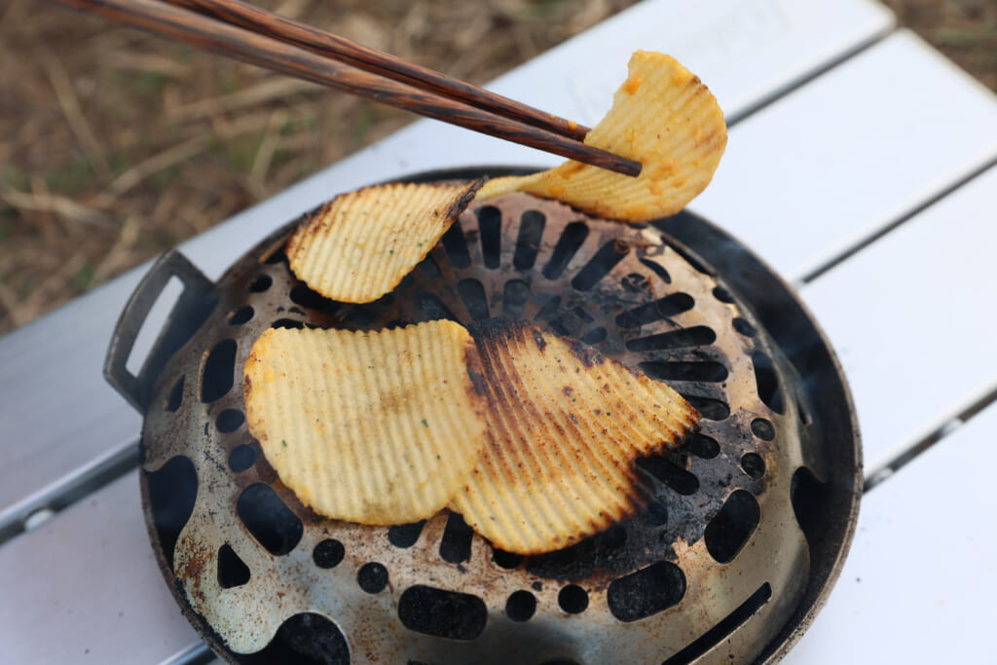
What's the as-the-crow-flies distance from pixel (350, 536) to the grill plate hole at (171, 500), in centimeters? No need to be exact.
6 centimeters.
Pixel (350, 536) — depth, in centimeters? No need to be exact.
20 centimeters.
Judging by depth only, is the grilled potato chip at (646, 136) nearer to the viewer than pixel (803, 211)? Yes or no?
Yes.
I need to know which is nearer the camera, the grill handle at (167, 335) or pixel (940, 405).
The grill handle at (167, 335).
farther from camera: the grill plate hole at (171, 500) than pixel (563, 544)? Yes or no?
Yes.
